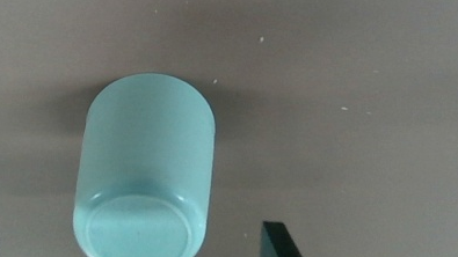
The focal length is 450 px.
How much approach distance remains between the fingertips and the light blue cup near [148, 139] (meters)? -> 0.043 m more.
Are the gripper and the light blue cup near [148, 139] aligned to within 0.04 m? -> yes
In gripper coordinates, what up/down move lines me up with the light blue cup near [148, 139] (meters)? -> Go 0.023 m up.
